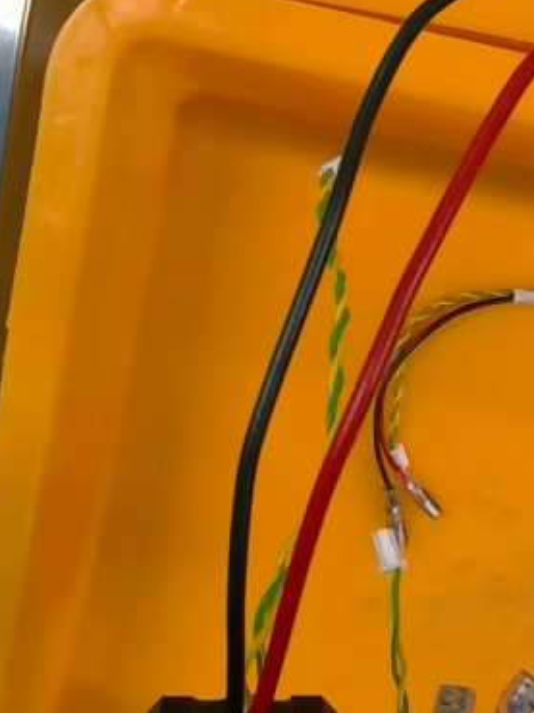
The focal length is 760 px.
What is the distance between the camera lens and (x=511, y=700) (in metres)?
0.275

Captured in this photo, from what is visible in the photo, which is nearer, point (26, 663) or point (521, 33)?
point (521, 33)

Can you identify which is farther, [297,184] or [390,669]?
[390,669]

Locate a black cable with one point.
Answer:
(253, 467)

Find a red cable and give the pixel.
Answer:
(411, 291)

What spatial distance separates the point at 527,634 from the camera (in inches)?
10.68

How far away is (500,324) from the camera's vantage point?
249mm

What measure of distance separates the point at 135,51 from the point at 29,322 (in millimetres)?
73

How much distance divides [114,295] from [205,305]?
0.036 m

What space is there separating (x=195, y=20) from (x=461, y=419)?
0.498ft

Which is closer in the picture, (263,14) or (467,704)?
(263,14)

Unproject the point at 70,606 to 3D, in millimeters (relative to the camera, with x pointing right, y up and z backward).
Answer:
(-73, -92, -280)

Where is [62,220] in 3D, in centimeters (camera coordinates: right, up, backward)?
(-5.1, 3.4, -18.8)

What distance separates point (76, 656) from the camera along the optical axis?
291mm

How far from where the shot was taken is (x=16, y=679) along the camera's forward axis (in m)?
0.234

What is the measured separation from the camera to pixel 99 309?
0.721 ft

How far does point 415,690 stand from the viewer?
0.918 feet

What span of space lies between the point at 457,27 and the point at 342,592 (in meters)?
0.189

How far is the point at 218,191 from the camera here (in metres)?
0.249
